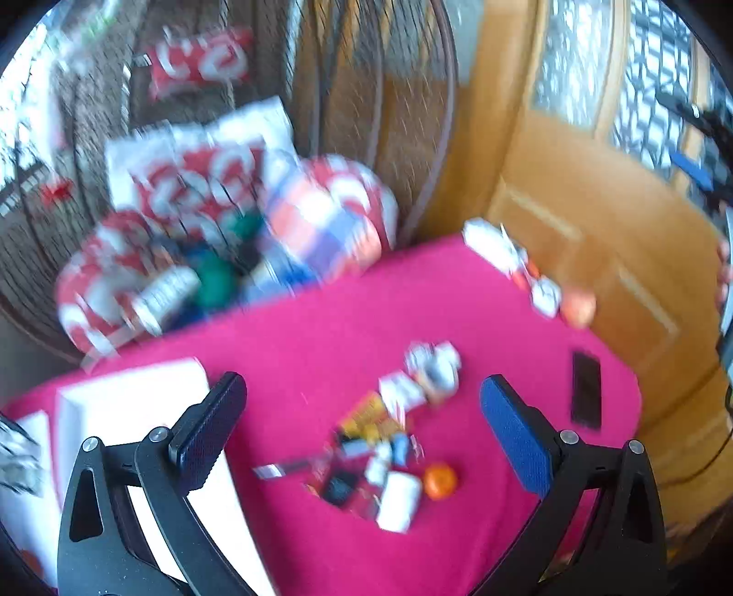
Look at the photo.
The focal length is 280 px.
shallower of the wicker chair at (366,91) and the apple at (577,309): apple
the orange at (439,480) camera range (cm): 24.8
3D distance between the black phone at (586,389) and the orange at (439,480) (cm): 33.5
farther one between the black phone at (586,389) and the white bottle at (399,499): black phone
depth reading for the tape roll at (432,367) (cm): 33.8
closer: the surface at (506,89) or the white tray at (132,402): white tray at (132,402)
